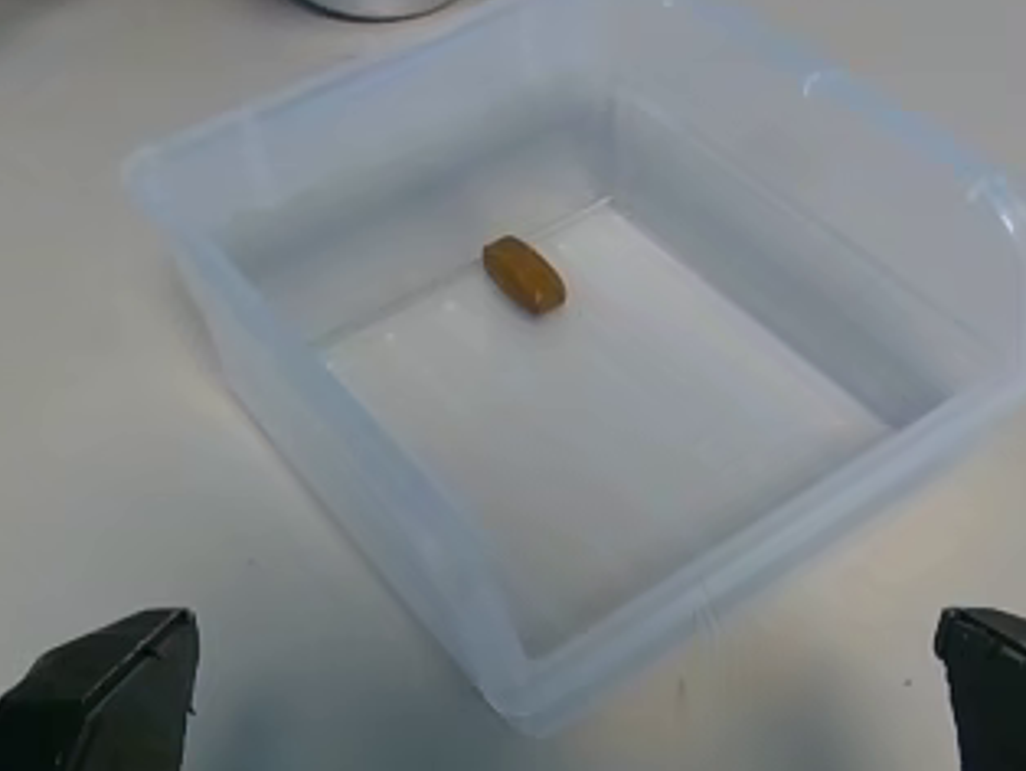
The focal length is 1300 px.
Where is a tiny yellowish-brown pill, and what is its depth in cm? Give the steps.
Position in the image: (521, 276)
Endpoints: (491, 244), (558, 311)
Apparent span = sqrt((558 - 491)^2 + (311 - 244)^2) = 95 px
Real span: about 1.7 cm
Depth = focal length * real span / apparent span = 1300 * 1.7 / 95 = 23.3 cm
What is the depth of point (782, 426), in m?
0.216
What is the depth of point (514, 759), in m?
0.188
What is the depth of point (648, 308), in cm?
23.6
